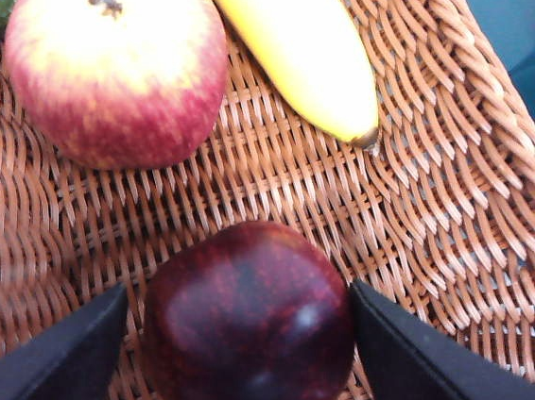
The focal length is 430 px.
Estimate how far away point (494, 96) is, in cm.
14.2
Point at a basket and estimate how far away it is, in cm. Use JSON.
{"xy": [422, 209], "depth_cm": 16.9}
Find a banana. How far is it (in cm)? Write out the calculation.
Location: (294, 43)
Edges: (264, 68), (346, 9)
Size in the image = √((346 − 264)² + (68 − 9)²) = 101 px
Physical size ≈ 3.8 cm
Distance = focal length × physical size / size in the image = 430 × 3.8 / 101 = 16.2 cm
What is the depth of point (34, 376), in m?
0.078
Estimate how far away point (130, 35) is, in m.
0.122
